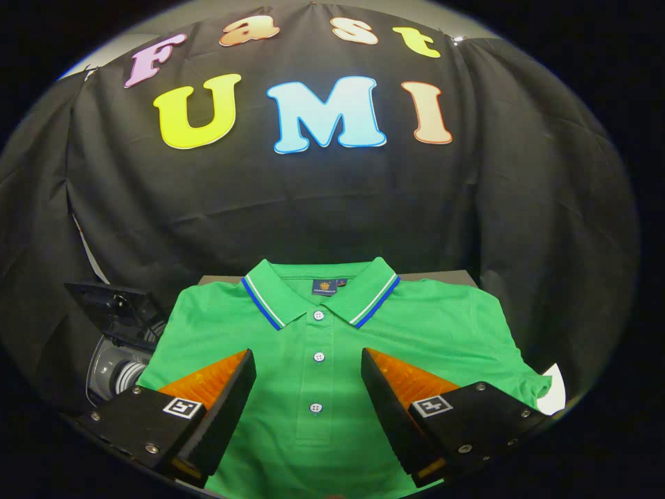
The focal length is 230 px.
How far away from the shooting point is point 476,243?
30.61 inches

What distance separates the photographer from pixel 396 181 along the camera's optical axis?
697 millimetres

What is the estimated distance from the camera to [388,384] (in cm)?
9.5

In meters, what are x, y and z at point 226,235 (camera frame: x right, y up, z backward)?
(-0.371, 0.058, -0.734)

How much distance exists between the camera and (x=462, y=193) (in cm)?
73.0

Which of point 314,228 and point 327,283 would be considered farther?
point 314,228

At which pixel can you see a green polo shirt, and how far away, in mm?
[321,346], 185 mm

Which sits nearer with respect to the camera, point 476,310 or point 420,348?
point 420,348

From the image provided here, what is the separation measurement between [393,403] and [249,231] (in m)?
0.756

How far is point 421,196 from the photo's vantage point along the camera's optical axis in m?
0.728

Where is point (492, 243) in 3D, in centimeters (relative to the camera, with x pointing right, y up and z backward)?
(59.8, 3.2, -69.0)

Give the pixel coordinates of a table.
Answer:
[438,276]

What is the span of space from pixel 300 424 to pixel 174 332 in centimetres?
17.2

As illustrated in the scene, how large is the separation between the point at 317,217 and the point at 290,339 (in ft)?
1.996

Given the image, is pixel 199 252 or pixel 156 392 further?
pixel 199 252

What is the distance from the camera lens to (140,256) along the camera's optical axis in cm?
65.3

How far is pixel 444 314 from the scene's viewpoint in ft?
0.663

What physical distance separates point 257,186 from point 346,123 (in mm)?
367

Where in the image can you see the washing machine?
[120, 346]

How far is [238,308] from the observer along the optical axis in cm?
23.3
